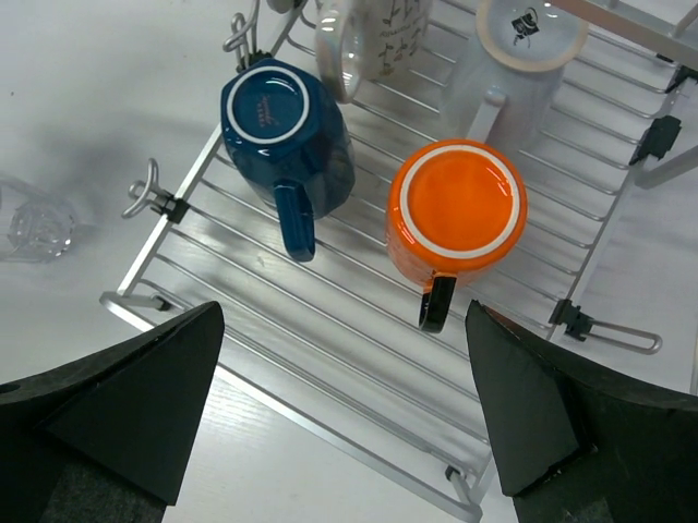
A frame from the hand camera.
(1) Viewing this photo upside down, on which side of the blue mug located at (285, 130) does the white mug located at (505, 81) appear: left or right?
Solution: left
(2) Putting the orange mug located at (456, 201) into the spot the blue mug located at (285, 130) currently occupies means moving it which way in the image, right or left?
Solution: left
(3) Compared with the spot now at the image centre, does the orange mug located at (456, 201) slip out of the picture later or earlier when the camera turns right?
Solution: later
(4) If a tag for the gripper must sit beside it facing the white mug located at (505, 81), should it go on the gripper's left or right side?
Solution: right
